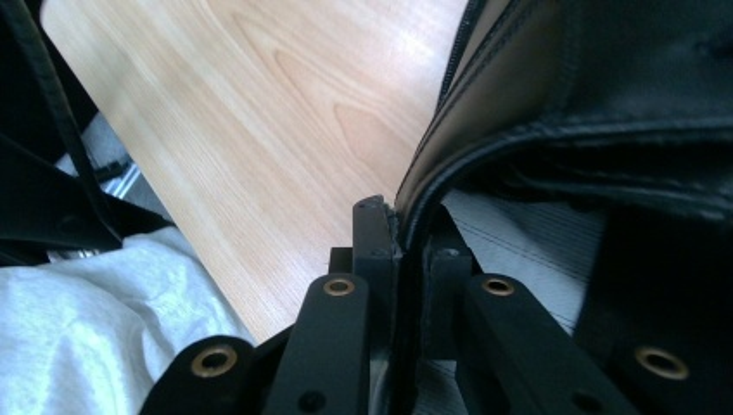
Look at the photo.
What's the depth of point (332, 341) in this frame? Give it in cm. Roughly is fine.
6
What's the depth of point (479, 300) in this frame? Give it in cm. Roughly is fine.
7
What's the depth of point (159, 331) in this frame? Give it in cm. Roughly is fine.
24
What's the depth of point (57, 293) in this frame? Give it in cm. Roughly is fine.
24
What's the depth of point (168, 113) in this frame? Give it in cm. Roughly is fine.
26
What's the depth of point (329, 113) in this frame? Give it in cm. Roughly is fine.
21
